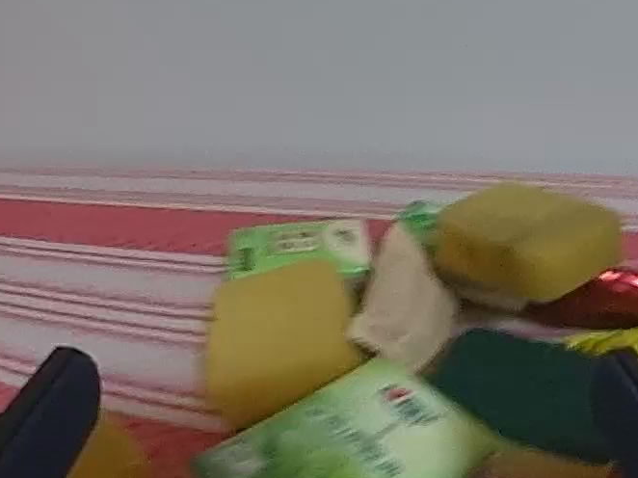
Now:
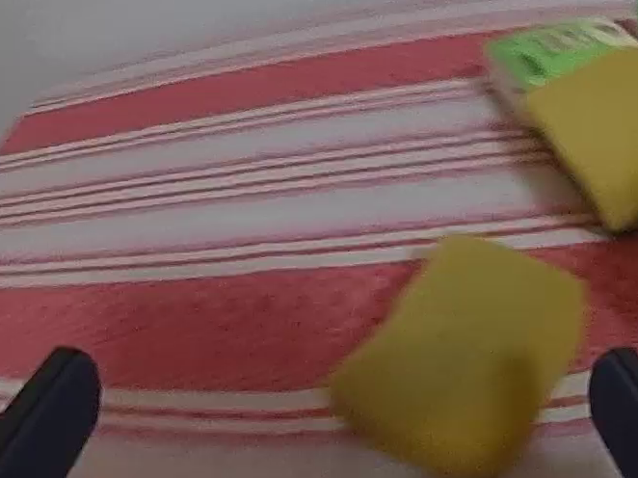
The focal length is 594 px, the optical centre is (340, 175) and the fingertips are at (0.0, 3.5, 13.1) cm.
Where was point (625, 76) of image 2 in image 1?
[302, 287]
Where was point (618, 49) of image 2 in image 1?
[322, 259]
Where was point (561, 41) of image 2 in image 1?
[289, 241]
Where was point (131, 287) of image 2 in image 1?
out of view
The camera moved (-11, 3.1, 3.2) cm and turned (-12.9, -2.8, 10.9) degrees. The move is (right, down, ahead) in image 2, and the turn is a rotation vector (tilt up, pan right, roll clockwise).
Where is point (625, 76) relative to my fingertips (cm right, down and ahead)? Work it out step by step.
Same point in image 1: (302, 287)
Lens distortion: too large to triangulate
Estimated depth ≈ 20.9 cm
Right of the camera ≈ 11.1 cm
Down from the camera ≈ -3.8 cm
Offset = (right, down, depth) - fingertips = (11.1, -3.8, 20.9) - (0.0, 3.5, 13.1) = (11.1, -7.3, 7.8) cm
Is that point where the fingertips would close? no
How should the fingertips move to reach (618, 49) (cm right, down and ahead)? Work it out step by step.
Same point in image 1: (322, 259)
Lens distortion: too large to triangulate
Estimated depth ≈ 22.3 cm
Right of the camera ≈ 11.5 cm
Down from the camera ≈ -5.2 cm
Offset = (right, down, depth) - fingertips = (11.5, -5.2, 22.3) - (0.0, 3.5, 13.1) = (11.5, -8.7, 9.2) cm
Is that point where the fingertips would close? no
